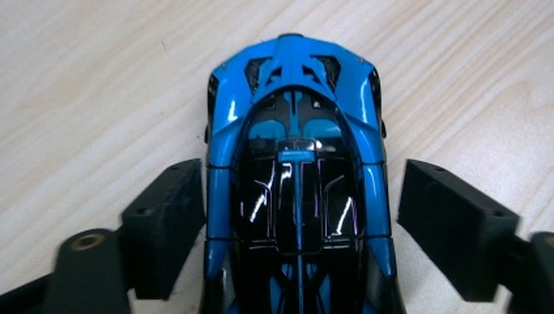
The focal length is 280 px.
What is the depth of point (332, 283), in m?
0.08
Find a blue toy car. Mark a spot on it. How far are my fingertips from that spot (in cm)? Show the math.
Where the fingertips would meet: pixel (301, 176), depth ≈ 11.4 cm
Blue toy car: pixel (298, 251), depth ≈ 7.9 cm
Forward = object depth − fingertip depth = 7.9 − 11.4 = -3.5 cm
Right of the fingertips ≈ -0.4 cm
Down from the fingertips ≈ 1.9 cm
Straight-line distance = √(forward² + right² + down²) = √((-3.5)² + (-0.4)² + 1.9²) = 4.0 cm
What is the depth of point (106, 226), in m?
0.12
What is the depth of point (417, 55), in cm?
13.5
